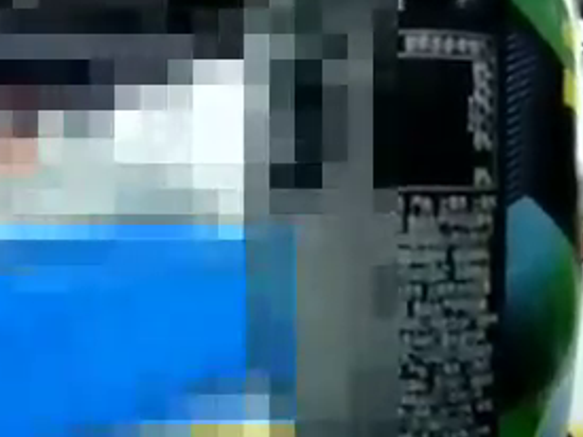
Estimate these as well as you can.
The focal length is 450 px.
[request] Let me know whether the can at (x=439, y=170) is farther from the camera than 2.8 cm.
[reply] yes
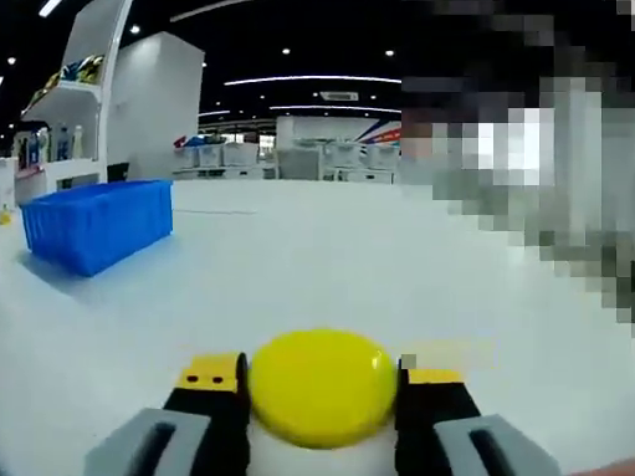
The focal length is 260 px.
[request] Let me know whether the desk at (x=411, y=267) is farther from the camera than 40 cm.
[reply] no
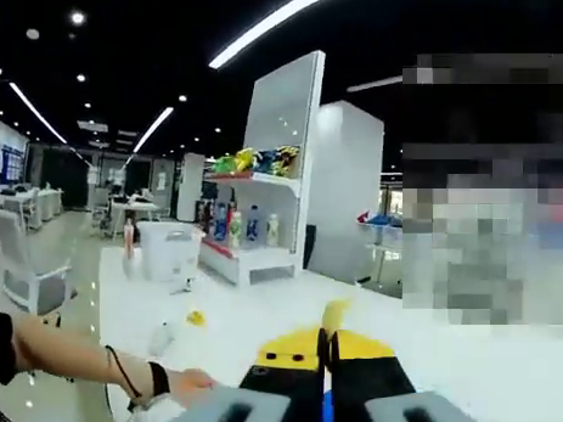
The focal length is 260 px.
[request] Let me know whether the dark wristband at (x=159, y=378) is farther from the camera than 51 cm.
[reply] no
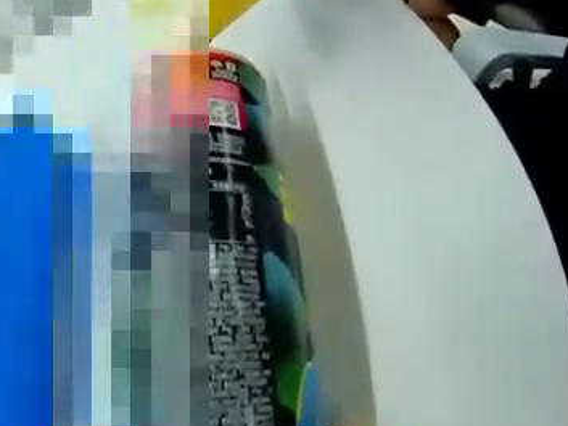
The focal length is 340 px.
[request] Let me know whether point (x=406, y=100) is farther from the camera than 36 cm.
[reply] no
